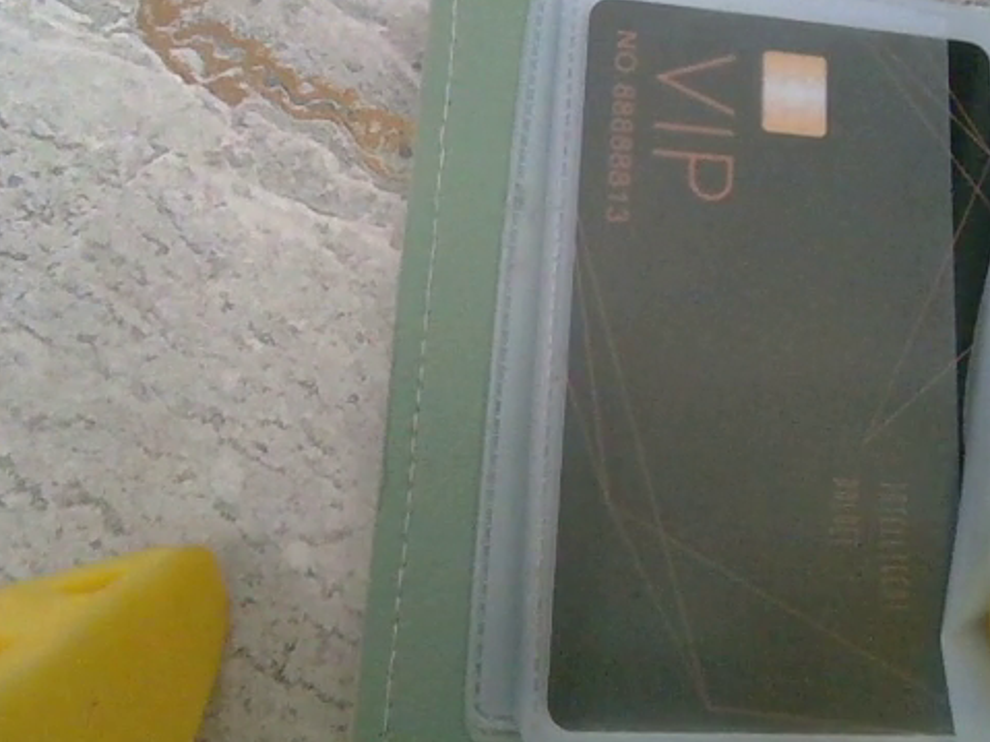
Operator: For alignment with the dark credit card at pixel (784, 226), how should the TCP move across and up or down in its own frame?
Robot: 22 mm to the right, 36 mm up
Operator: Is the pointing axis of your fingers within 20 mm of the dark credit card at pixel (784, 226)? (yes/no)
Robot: no
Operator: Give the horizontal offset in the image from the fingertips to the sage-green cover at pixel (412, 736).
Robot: 22 mm to the left
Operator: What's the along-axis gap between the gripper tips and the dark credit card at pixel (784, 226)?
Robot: ~25 mm
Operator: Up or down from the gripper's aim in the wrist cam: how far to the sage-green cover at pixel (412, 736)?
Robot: 15 mm down
